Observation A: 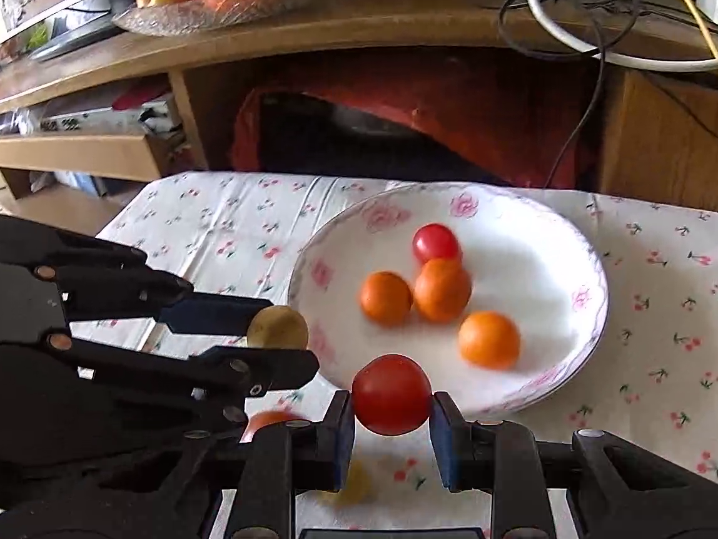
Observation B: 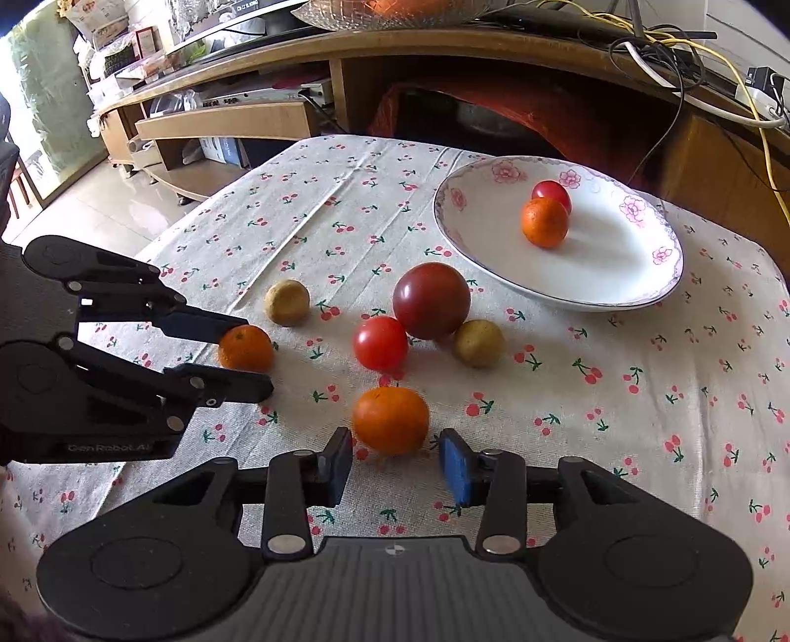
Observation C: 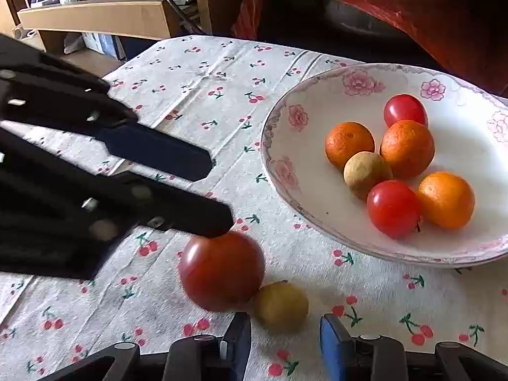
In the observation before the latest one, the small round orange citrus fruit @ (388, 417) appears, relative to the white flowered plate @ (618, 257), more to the left.
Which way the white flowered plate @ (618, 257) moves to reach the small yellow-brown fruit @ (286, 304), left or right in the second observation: left.
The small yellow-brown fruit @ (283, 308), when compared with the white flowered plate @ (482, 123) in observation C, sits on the left.
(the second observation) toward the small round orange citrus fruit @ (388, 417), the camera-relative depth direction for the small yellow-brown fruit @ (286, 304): closer
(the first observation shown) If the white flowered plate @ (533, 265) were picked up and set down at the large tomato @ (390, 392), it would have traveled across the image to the left.
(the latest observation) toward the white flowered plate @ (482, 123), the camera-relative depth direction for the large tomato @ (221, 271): farther
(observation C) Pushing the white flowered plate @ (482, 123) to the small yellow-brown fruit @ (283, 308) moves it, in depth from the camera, closer
